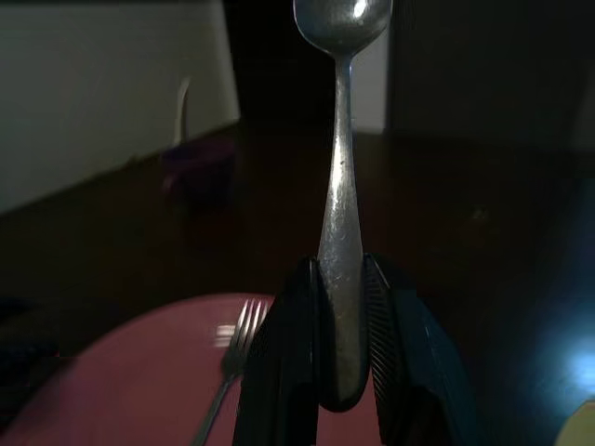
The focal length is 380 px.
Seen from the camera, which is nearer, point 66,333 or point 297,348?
point 297,348

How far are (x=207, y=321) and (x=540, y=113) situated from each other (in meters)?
0.912

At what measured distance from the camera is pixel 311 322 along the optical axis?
0.254ft

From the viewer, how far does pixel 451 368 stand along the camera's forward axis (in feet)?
0.232

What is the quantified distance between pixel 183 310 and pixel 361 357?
20.9 centimetres

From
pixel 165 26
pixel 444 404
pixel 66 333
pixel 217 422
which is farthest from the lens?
pixel 165 26

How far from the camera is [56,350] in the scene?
26.2cm

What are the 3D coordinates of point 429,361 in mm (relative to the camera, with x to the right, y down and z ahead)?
(24, 26, 69)

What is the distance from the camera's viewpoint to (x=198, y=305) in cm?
26.9

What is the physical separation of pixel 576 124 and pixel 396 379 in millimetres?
1031

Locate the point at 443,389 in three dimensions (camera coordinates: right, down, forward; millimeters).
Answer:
(26, 30, 66)

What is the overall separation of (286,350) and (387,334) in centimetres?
2.0

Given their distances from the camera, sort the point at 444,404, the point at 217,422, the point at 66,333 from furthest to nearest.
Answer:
the point at 66,333 > the point at 217,422 > the point at 444,404

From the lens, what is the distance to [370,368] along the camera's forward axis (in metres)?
0.081

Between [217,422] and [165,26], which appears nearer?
[217,422]

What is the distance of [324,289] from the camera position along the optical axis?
0.096 m

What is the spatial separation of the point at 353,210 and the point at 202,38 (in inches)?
37.82

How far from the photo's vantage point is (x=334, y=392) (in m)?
0.080

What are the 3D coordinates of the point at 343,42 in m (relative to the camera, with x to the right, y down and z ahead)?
(0.016, -0.062, 0.133)

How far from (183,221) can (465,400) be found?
413 millimetres

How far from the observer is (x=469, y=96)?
869mm

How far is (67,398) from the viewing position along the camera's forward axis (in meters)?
0.218

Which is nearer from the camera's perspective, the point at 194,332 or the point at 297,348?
the point at 297,348
